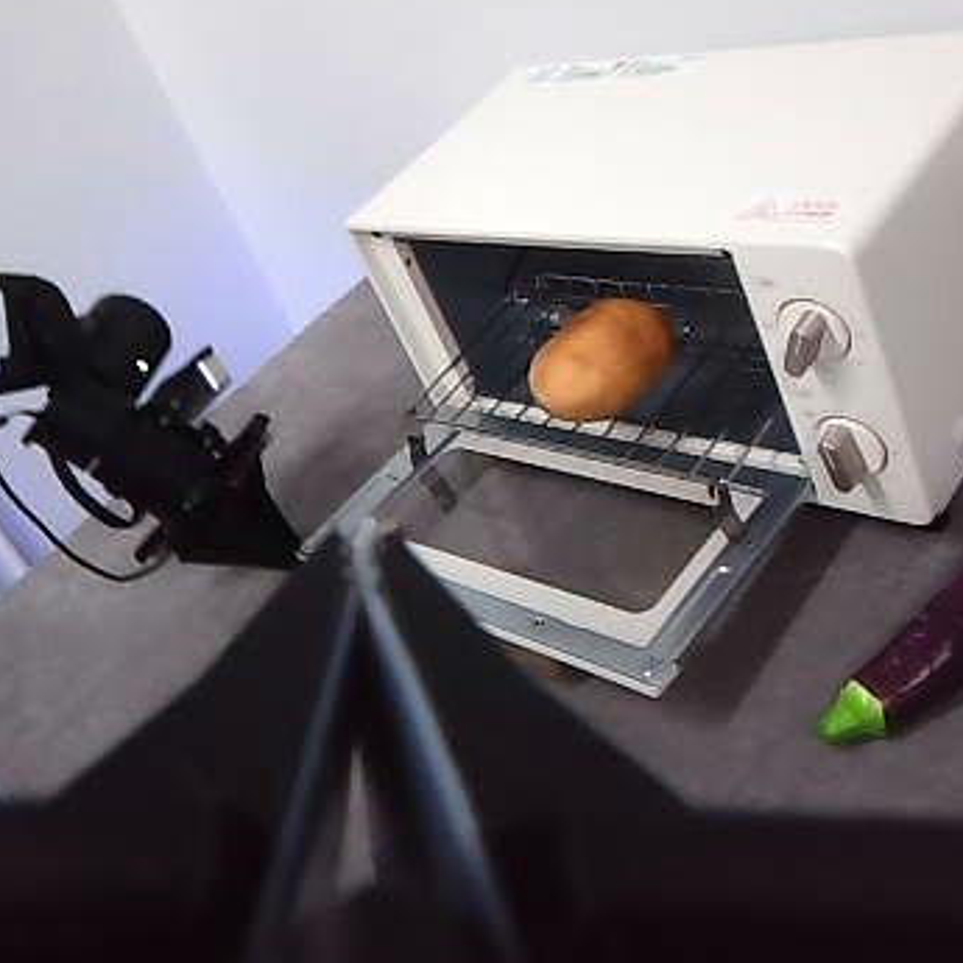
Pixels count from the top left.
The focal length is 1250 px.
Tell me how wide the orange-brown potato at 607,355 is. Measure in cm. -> Around 5.7 cm across.
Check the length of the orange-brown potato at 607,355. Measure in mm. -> I'd put the orange-brown potato at 607,355 at 85 mm.
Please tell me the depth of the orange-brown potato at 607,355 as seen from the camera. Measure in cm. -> 71.1 cm, roughly.
